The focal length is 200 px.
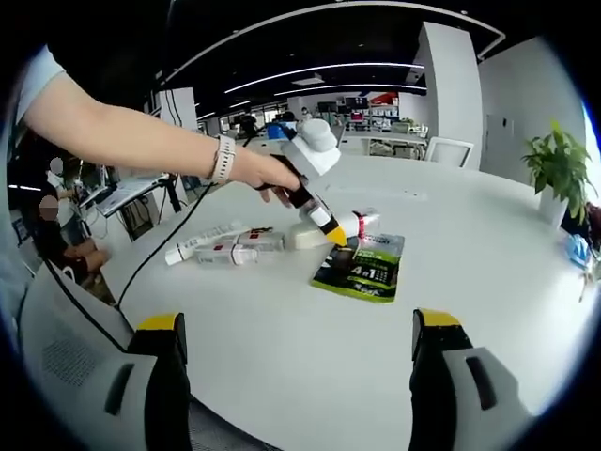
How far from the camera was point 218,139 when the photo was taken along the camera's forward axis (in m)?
0.213

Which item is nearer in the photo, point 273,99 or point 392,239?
point 392,239

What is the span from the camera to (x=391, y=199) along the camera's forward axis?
482mm

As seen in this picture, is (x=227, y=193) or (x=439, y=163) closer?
(x=227, y=193)

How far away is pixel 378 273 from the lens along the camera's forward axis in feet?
0.850

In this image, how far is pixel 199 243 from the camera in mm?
351

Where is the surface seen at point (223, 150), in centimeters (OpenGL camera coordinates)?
(-8.7, 8.6, -20.6)

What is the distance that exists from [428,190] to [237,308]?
0.603m

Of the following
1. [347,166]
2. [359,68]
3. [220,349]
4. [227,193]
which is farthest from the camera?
[359,68]

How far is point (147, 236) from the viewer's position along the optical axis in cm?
45.9

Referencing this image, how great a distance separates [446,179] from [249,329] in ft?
2.639

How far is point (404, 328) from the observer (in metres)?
0.180

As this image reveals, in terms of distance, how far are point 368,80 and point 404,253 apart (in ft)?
19.873

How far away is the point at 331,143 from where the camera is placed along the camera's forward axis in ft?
0.801

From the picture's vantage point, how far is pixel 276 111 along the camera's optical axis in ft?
16.318

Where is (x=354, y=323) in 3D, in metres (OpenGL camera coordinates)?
(0.064, -0.113, -0.201)

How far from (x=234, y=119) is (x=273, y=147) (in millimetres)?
3001

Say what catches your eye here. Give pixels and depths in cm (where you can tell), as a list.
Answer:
- black cable (155, 251)
- white table (282, 348): 18.4 cm
- bottle (350, 226): 33.7 cm
- plant (559, 169)
- small box (225, 251): 31.2 cm
- pouch (362, 268): 27.5 cm
